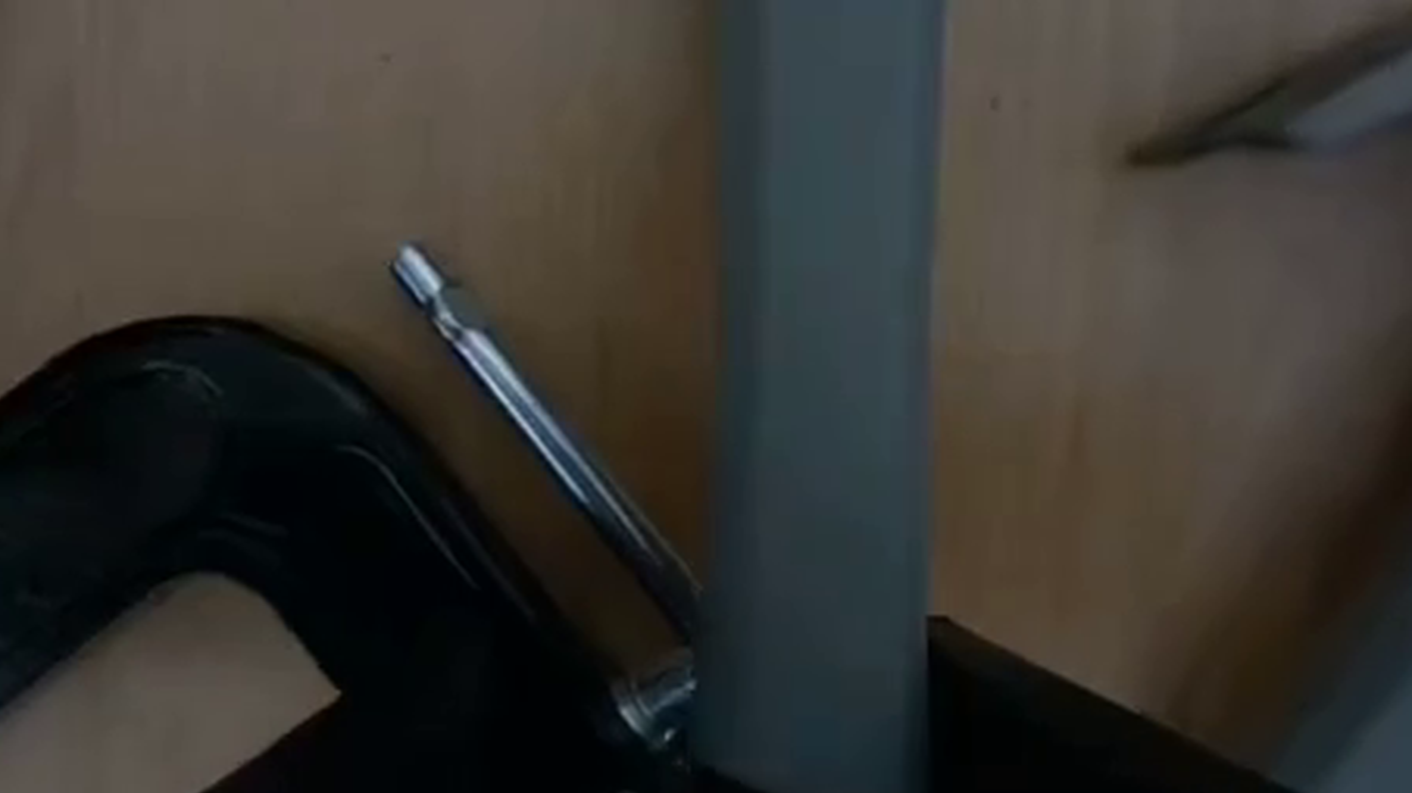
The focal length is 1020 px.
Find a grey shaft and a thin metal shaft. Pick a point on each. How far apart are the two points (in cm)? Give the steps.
Grey shaft: at (810, 694), depth ≈ 8.8 cm
Thin metal shaft: at (623, 522), depth ≈ 11.1 cm
Difference across the image ≈ 2.1 cm
Depth difference = 11.1 - 8.8 = 2.3 cm
Distance = sqrt(difference across the image^2 + depth difference^2) = sqrt(2.1^2 + 2.3^2) = 3.1 cm
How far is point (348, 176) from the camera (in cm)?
11.0
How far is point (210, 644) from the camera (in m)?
0.118
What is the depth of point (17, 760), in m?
0.123
